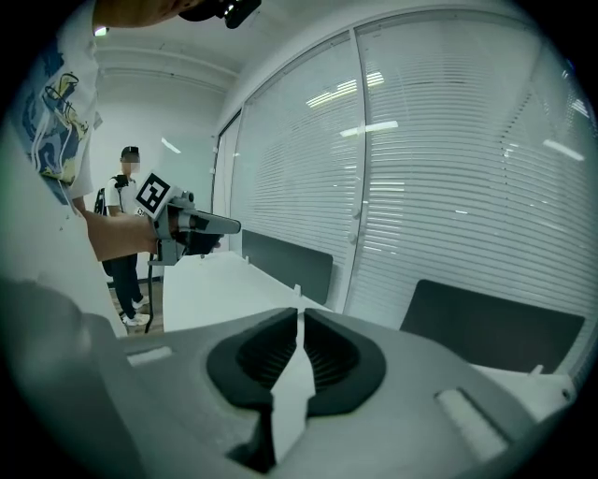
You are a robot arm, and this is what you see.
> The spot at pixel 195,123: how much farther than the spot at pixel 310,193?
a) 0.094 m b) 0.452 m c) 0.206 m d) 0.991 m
d) 0.991 m
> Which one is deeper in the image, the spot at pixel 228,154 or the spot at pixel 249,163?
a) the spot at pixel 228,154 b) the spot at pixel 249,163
a) the spot at pixel 228,154
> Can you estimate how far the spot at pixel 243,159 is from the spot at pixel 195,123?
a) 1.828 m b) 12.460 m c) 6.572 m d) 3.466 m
a) 1.828 m
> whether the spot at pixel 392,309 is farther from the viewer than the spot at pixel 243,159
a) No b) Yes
a) No
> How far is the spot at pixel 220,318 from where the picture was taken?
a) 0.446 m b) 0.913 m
a) 0.446 m
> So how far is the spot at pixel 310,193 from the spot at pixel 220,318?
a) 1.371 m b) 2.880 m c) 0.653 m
c) 0.653 m
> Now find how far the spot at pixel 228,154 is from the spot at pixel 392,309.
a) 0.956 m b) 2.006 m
b) 2.006 m
